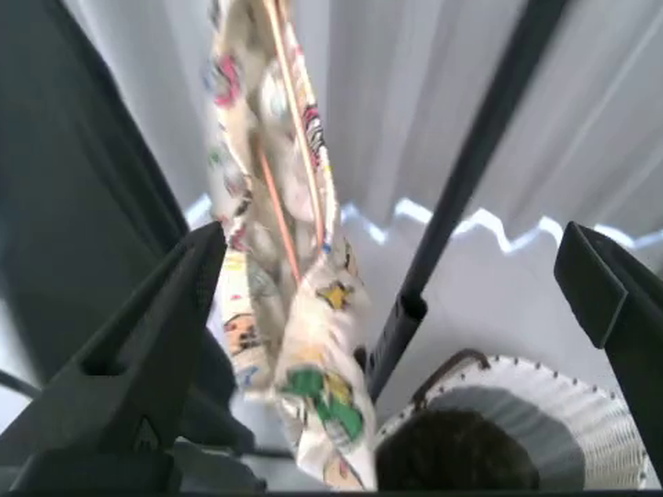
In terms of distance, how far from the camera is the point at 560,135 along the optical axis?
103.8cm

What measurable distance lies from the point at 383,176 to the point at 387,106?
0.25m

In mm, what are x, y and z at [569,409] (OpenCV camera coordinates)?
(430, 290, 773)

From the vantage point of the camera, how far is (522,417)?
2.857 feet

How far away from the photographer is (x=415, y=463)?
958 millimetres

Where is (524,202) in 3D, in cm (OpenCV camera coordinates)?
(56.4, -13.6, 126.8)

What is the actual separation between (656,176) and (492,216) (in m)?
0.45

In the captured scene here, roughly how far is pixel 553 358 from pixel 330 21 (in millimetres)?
1038

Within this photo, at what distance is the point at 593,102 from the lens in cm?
94.9

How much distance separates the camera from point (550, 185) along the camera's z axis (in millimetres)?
1195

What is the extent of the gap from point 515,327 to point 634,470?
624 millimetres

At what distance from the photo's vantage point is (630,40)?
2.673 ft

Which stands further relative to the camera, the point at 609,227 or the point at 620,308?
the point at 609,227

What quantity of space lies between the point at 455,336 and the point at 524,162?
504mm

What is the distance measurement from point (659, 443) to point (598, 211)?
4.496 ft

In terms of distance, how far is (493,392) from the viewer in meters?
0.86

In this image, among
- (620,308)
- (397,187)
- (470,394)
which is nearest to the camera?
(620,308)

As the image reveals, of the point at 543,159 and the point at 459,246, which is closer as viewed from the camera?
the point at 543,159

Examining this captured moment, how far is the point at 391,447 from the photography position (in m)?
0.95

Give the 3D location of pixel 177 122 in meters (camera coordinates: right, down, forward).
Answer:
(-0.362, -0.300, 1.077)

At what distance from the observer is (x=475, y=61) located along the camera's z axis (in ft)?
2.91

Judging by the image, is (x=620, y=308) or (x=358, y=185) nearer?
(x=620, y=308)

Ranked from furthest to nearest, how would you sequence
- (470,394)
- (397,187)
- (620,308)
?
(397,187)
(470,394)
(620,308)
